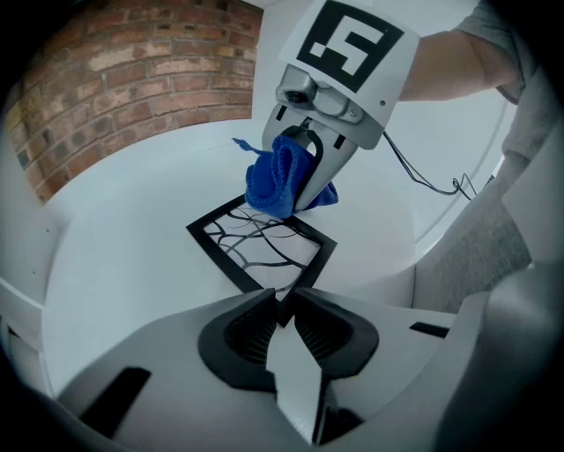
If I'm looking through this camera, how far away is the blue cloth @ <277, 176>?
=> ~111 mm
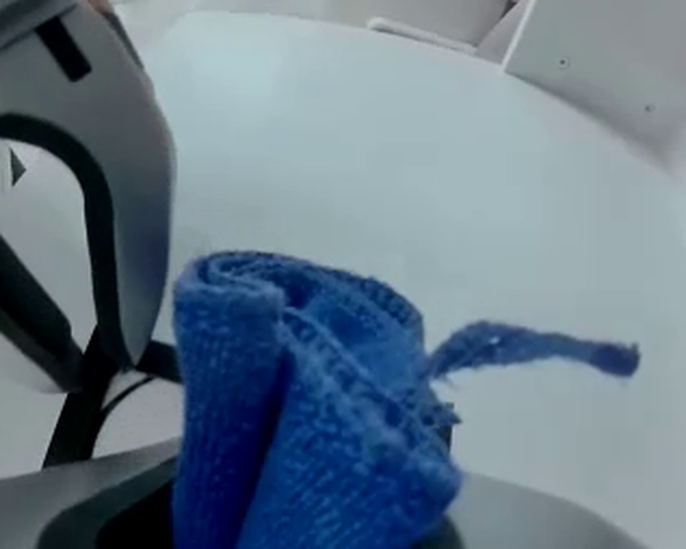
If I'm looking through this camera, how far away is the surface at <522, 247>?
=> ~196 mm
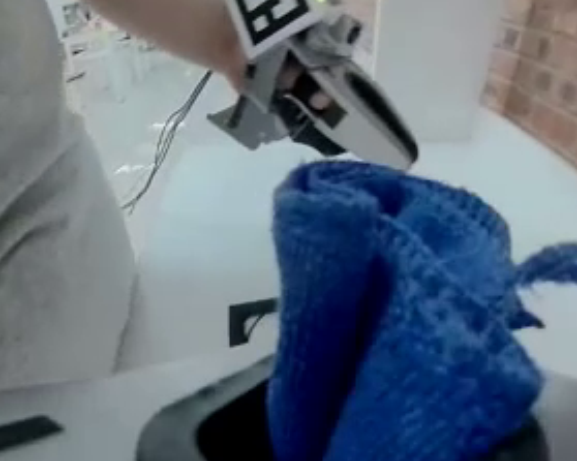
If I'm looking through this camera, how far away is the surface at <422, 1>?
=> ~391 mm
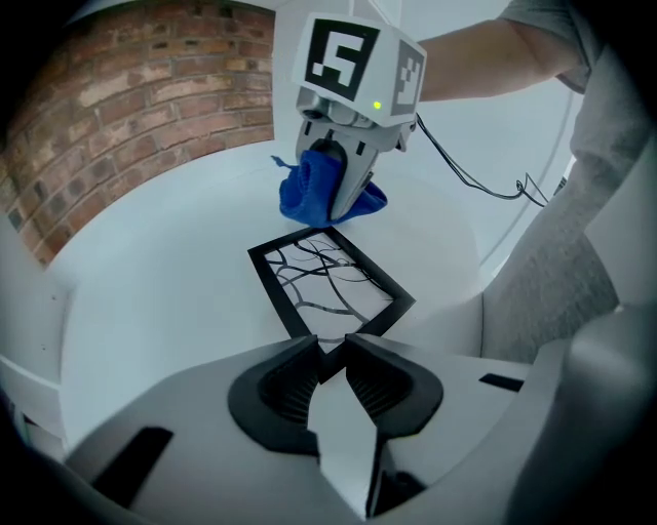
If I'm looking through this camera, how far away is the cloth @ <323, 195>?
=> ~152 mm
